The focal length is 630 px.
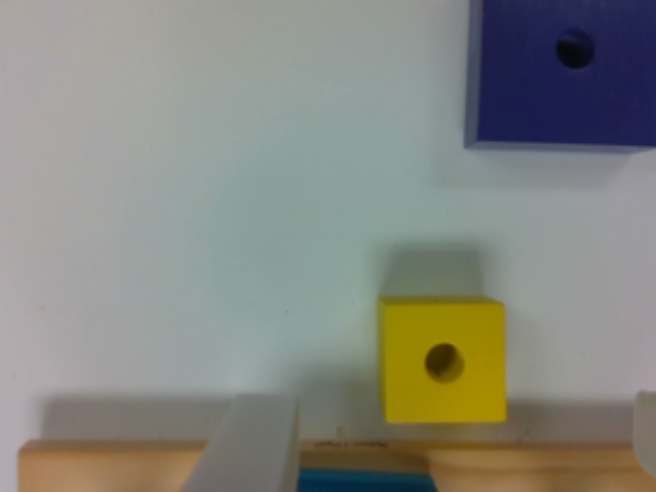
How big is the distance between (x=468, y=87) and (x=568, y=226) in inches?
3.13

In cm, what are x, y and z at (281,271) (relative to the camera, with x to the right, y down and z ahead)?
(-2.2, 1.2, 29.0)

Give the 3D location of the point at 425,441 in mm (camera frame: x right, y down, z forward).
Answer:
(44, 90, 289)

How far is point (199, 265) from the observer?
289 mm

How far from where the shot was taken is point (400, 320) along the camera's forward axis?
0.262 m

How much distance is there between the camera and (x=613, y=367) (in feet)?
0.967

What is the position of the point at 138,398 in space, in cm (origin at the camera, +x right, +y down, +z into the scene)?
(-8.7, 7.0, 28.9)

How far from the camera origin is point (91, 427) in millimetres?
289

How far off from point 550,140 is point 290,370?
0.152 meters

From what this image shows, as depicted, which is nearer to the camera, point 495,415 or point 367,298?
point 495,415

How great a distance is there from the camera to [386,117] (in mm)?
289

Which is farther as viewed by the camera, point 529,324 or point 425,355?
point 529,324

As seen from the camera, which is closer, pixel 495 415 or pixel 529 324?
pixel 495 415

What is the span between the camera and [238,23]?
28.7 centimetres

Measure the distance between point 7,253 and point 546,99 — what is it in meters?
0.245

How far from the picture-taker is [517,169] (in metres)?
0.291

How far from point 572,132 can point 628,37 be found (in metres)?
0.046

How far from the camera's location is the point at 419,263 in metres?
0.291

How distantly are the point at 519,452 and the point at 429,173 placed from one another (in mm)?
129

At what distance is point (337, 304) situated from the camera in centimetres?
29.1

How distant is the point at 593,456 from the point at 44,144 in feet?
0.915
